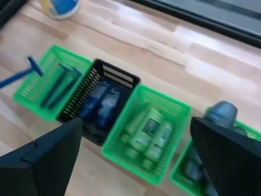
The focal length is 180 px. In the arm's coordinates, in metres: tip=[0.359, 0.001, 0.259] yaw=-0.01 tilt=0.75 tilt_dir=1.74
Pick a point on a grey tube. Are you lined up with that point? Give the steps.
Grey tube: at (220, 113)
Going straight down, the gripper lands at: (150, 154)
Error right in the image ~ 0.115 m
Error up in the image ~ 0.057 m
Image right, in the arm's axes = (cos(yaw), sin(yaw)) = (cos(-0.01), sin(-0.01)) = (1.000, -0.010)
Image up, in the arm's axes = (-sin(yaw), cos(yaw)) = (0.010, 1.000)
Move = error right * image right + error up * image up = 0.115 * (1.000, -0.010) + 0.057 * (0.010, 1.000) = (0.116, 0.056) m
Target = tip + move = (0.359, 0.001) + (0.116, 0.056) = (0.475, 0.057) m
Distance to move = sqrt(0.116**2 + 0.056**2) = 0.129 m
Lined up (within 0.02 m)? 0.129 >= 0.02, so no
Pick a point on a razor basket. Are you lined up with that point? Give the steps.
Razor basket: at (24, 98)
Going straight down, the gripper lands at: (150, 154)
Error right in the image ~ -0.265 m
Error up in the image ~ 0.114 m
Image right, in the arm's axes = (cos(yaw), sin(yaw)) = (cos(-0.01), sin(-0.01)) = (1.000, -0.010)
Image up, in the arm's axes = (-sin(yaw), cos(yaw)) = (0.010, 1.000)
Move = error right * image right + error up * image up = -0.265 * (1.000, -0.010) + 0.114 * (0.010, 1.000) = (-0.264, 0.117) m
Target = tip + move = (0.359, 0.001) + (-0.264, 0.117) = (0.095, 0.118) m
Distance to move = sqrt((-0.264)**2 + 0.117**2) = 0.289 m
Lined up (within 0.02 m)? 0.289 >= 0.02, so no
